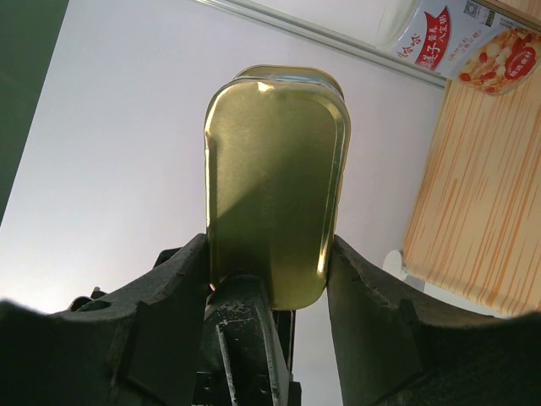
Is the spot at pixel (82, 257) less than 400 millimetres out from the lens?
no
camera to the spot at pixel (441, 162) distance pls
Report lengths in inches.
About 13.5 inches from the camera.
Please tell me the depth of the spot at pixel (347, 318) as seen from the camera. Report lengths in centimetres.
It's about 10.7 centimetres away.
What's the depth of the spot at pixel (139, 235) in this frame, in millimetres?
About 737 millimetres from the camera.
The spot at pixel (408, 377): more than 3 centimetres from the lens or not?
yes
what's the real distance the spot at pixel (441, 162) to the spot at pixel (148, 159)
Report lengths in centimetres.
Roughly 61.2 centimetres.
